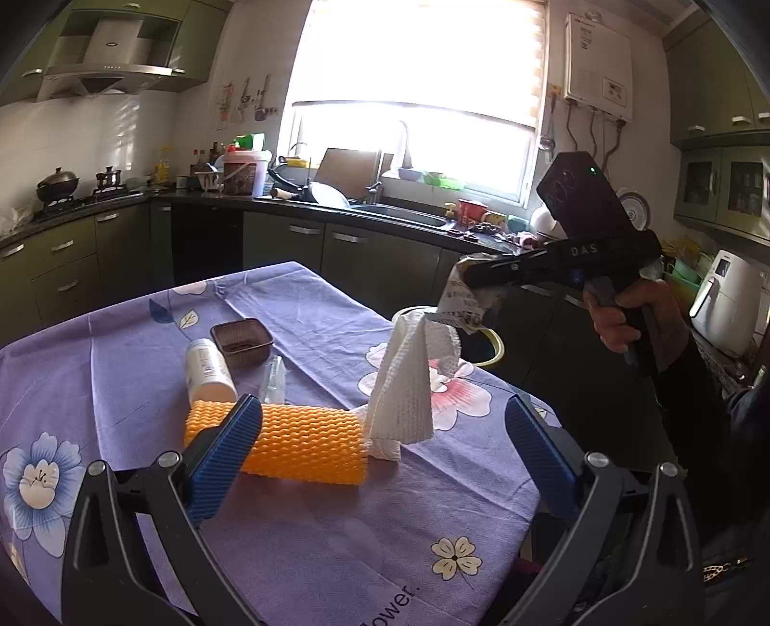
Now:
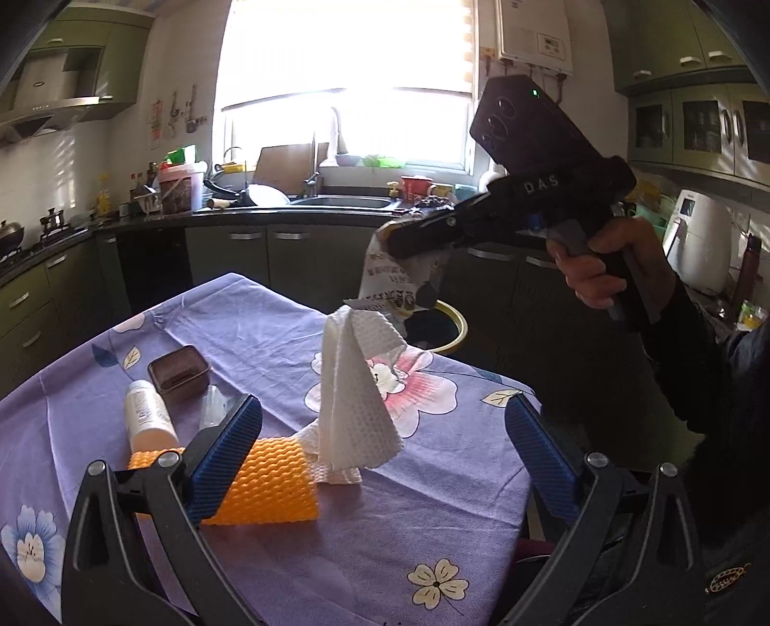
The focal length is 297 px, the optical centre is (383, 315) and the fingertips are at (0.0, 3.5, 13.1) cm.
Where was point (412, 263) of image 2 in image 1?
[480, 293]
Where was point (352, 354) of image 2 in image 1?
[416, 353]
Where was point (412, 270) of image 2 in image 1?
[480, 298]
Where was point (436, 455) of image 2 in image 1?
[468, 449]
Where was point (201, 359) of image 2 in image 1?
[265, 332]
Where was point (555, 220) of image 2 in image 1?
[592, 276]
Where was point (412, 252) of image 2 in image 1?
[481, 284]
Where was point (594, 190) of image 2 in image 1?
[624, 259]
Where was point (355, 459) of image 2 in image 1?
[397, 441]
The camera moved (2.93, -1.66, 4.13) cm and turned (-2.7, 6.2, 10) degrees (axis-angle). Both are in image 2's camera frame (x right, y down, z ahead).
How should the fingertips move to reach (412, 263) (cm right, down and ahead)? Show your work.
Same point in image 1: (480, 293)
Lens distortion: too large to triangulate
Depth ≈ 17.0 cm
Right of the camera = (x - centre x) * depth / focal length = (412 - 383) * 17.0 / 297 = 1.7 cm
Down from the camera = (y - centre y) * depth / focal length = (263 - 315) * 17.0 / 297 = -3.0 cm
Offset = (right, down, depth) - fingertips = (1.7, -3.0, 17.0) - (0.0, 3.5, 13.1) = (1.7, -6.5, 3.9) cm
Between the fingers? no
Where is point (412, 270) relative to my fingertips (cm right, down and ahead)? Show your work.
Same point in image 1: (480, 298)
Lens distortion: too large to triangulate
Depth ≈ 16.8 cm
Right of the camera = (x - centre x) * depth / focal length = (412 - 383) * 16.8 / 297 = 1.6 cm
Down from the camera = (y - centre y) * depth / focal length = (270 - 315) * 16.8 / 297 = -2.5 cm
Offset = (right, down, depth) - fingertips = (1.6, -2.5, 16.8) - (0.0, 3.5, 13.1) = (1.6, -6.0, 3.7) cm
Between the fingers? no
